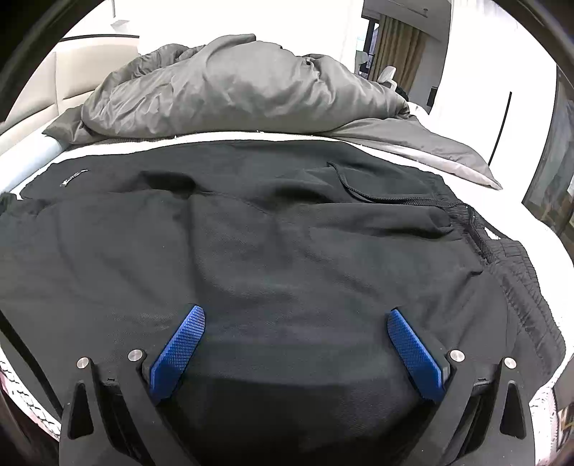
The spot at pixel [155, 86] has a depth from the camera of forty-three centimetres.
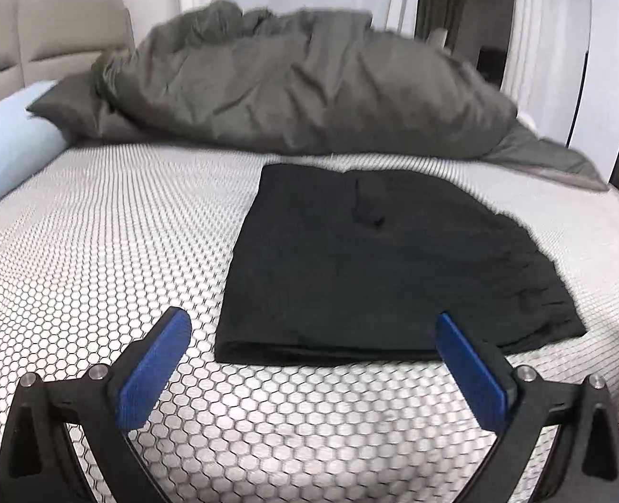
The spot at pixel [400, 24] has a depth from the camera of one hundred thirty-three centimetres.
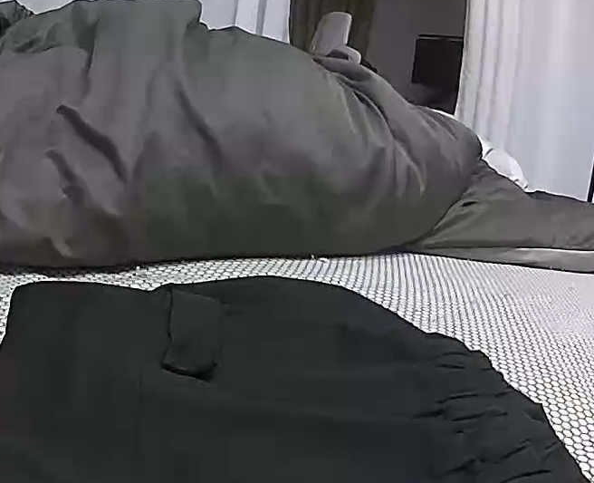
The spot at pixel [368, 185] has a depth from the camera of seventy-nine centimetres.
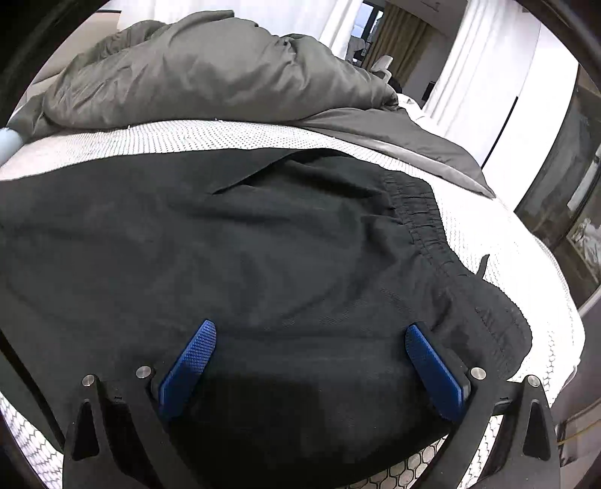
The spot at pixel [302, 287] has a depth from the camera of thirteen centimetres.
